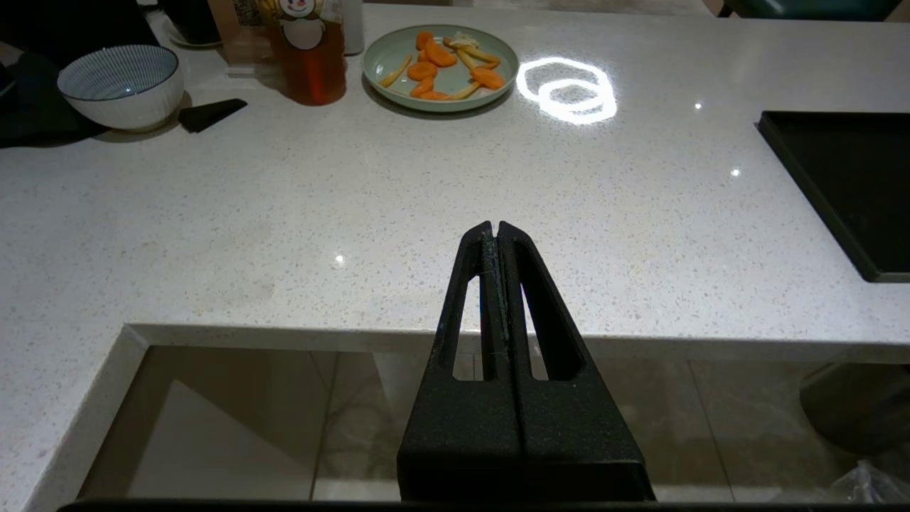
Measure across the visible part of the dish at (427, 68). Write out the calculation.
Physical span: about 19.9 cm
Endpoints: (363, 68), (517, 68)
Span in the image = 517 - 363 = 154 px
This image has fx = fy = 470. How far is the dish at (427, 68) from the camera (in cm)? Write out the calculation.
Depth = focal length * physical span / span in the image = 470 * 19.9 / 154 = 60.7 cm
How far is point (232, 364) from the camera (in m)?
0.588
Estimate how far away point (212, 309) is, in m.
0.374
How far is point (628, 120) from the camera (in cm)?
56.0
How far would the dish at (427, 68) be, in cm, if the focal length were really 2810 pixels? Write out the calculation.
Depth = focal length * physical span / span in the image = 2810 * 19.9 / 154 = 363.1 cm
